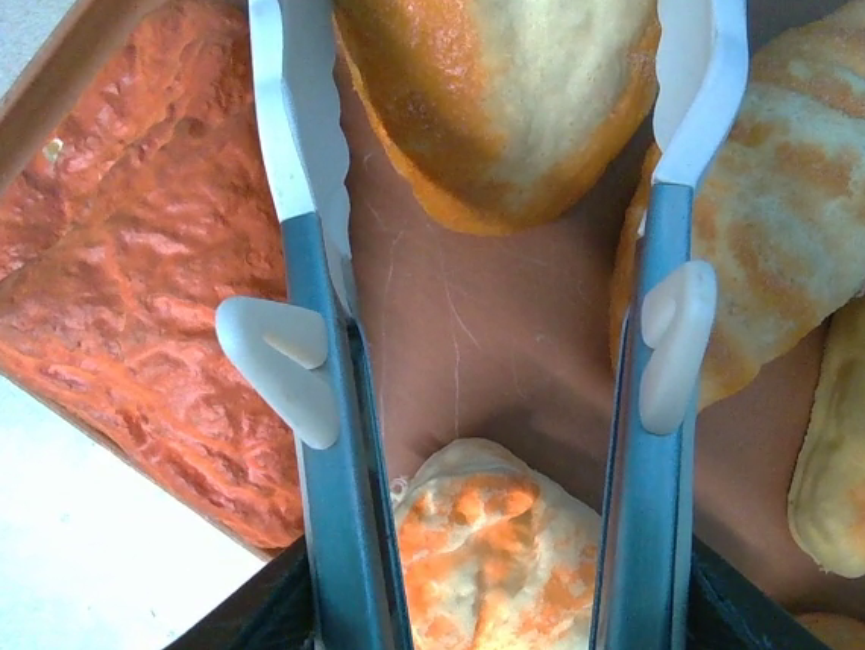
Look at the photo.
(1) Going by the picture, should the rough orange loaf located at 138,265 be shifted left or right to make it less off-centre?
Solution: right
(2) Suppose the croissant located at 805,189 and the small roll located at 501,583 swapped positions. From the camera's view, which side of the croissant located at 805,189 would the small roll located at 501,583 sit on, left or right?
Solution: right
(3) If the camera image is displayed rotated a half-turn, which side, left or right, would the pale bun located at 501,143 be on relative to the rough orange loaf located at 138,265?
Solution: left
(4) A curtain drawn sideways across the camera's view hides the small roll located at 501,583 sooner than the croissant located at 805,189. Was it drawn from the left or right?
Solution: left
